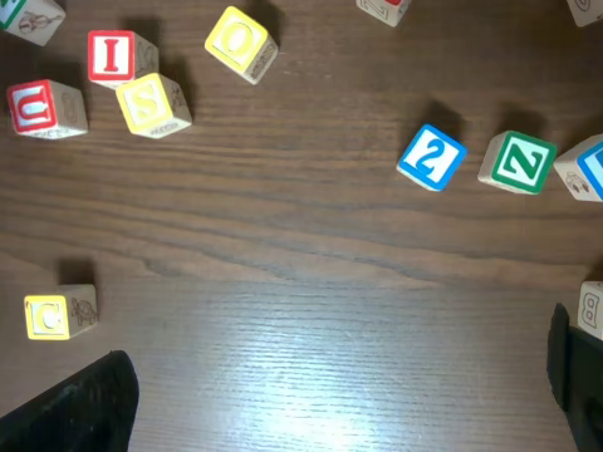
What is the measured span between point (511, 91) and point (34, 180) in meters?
0.34

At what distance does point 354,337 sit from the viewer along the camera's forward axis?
11.02 inches

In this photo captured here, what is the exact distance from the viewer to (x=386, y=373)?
279 mm

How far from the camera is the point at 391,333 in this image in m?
0.28

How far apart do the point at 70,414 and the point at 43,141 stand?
28.4cm

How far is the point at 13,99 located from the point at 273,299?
0.21 meters

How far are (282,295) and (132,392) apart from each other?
0.19 m

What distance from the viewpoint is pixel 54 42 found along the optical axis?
29.4 cm

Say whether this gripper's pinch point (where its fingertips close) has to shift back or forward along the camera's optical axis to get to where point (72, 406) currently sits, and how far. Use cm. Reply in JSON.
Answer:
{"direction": "back", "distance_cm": 1.8}

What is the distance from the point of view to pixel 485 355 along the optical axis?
26.6cm

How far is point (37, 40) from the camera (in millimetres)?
288

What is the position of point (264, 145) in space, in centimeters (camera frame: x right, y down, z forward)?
(-2.4, -5.5, 27.7)

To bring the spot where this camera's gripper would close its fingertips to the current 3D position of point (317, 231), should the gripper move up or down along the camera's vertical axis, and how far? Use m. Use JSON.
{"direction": "up", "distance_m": 0.031}

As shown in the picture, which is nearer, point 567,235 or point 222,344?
point 567,235

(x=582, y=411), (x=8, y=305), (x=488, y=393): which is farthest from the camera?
(x=8, y=305)

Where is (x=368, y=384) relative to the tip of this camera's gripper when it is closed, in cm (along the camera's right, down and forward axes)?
(4.1, 7.6, 18.7)

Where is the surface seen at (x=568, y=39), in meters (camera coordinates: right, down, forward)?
(0.166, -0.116, 0.240)

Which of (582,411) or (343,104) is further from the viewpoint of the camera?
(343,104)

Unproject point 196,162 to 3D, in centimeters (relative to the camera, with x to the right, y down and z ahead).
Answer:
(-7.1, -4.4, 28.6)

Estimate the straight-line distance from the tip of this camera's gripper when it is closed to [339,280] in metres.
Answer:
0.18

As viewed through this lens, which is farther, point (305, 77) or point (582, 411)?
point (305, 77)

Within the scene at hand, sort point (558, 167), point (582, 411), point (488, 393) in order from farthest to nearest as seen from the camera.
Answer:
1. point (488, 393)
2. point (558, 167)
3. point (582, 411)

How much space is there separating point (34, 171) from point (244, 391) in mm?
219

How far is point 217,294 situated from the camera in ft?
0.96

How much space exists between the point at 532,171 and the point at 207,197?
0.21m

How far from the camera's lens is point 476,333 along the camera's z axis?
0.27 m

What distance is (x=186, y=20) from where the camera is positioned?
277mm
